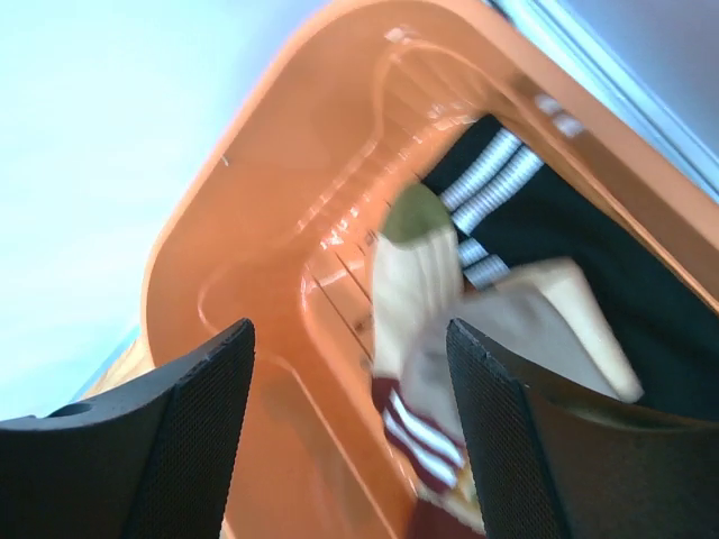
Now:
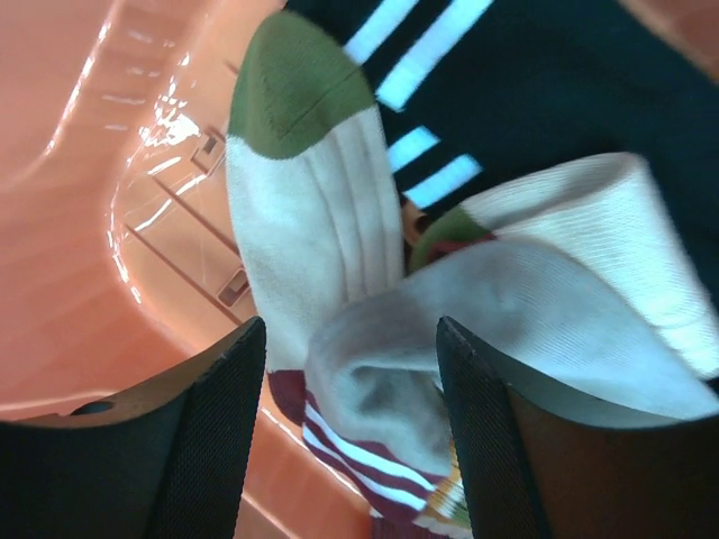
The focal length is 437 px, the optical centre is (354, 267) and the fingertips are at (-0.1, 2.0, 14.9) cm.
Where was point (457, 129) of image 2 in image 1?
[497, 248]
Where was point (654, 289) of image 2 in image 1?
[587, 335]
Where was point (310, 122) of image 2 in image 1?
[421, 233]
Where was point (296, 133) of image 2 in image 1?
[413, 237]
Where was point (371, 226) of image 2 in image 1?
[445, 290]
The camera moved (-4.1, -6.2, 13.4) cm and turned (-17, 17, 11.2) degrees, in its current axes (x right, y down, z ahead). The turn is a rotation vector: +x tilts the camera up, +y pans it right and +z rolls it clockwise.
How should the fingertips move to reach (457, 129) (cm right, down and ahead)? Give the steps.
Same point in image 1: (497, 248)
Lens distortion: small
Without the rotation = (497, 248) rotated by (17, -17, -11.2) degrees = (348, 101)
Disparity in x = 348 - 457 = -109 px
Pixels from centre = 348 - 354 = -6 px
Depth = (focal length * move right - pixels from centre * move ahead) / disparity = (437 * (-4.1) - (-6) * 13.4) / (-109) = (-1791.7 - (-80.4)) / (-109) = -1711.3 / (-109) = 15.7 cm
Right of the camera = (x - centre x) * depth / focal length = (457 - 354) * 15.7 / 437 = 3.7 cm
Down from the camera = (y - centre y) * depth / focal length = (129 - 267) * 15.7 / 437 = -5.0 cm
Offset = (right, down, depth) - fingertips = (3.7, -5.0, 15.7) - (-0.1, 2.0, 14.9) = (3.8, -7.0, 0.8) cm
Between the fingers? no
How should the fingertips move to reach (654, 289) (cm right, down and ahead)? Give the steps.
Same point in image 1: (587, 335)
Lens distortion: small
Without the rotation = (587, 335) rotated by (17, -17, -11.2) degrees = (437, 173)
Disparity in x = 437 - 654 = -217 px
Pixels from centre = 437 - 354 = 83 px
Depth = (focal length * move right - pixels from centre * move ahead) / disparity = (437 * (-4.1) - 83 * 13.4) / (-217) = (-1791.7 - 1112.2) / (-217) = -2903.9 / (-217) = 13.4 cm
Right of the camera = (x - centre x) * depth / focal length = (654 - 354) * 13.4 / 437 = 9.2 cm
Down from the camera = (y - centre y) * depth / focal length = (289 - 267) * 13.4 / 437 = 0.7 cm
Offset = (right, down, depth) - fingertips = (9.2, 0.7, 13.4) - (-0.1, 2.0, 14.9) = (9.3, -1.3, -1.5) cm
Between the fingers? no
